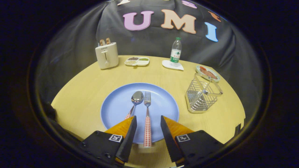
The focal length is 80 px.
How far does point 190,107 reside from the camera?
8.03 inches

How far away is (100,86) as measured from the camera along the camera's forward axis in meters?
0.281

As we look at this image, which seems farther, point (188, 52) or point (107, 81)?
point (188, 52)

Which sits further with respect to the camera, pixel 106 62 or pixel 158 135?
pixel 106 62

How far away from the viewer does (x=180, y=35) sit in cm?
49.2

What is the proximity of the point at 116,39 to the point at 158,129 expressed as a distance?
0.896 meters

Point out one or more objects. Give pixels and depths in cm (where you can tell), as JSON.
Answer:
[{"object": "spoon", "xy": [136, 99], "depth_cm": 23.2}, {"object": "wire cutlery holder", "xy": [202, 95]}, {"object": "divided snack tray", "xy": [137, 61], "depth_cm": 47.2}, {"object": "fork", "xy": [147, 116]}, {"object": "cream toaster", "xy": [107, 55], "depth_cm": 34.7}, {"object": "blue plate", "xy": [117, 105], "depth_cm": 21.0}]

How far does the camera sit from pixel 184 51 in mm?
611

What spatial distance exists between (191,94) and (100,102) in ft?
0.999

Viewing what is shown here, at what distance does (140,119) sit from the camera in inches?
7.19

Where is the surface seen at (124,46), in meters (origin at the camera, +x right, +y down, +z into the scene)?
(-0.273, -0.479, 0.647)

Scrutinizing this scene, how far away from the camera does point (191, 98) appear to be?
21.6 cm

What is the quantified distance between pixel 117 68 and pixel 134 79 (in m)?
0.179

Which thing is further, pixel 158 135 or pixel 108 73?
pixel 108 73

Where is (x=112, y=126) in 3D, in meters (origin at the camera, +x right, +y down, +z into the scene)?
(-0.095, 0.111, 0.146)

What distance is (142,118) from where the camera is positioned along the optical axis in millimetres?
185

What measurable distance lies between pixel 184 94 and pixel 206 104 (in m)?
0.103

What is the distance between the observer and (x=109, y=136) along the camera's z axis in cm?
6.0
